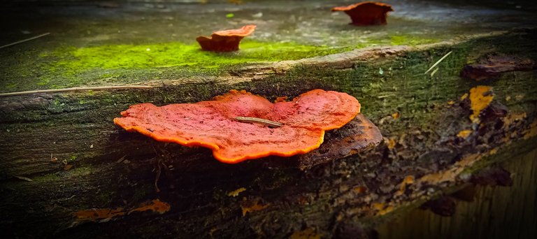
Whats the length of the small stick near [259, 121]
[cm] about 1.8 centimetres
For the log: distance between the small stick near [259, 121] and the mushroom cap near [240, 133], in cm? about 1.4 centimetres
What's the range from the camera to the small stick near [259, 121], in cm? about 14.8 centimetres
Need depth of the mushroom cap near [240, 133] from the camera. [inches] about 5.4 inches
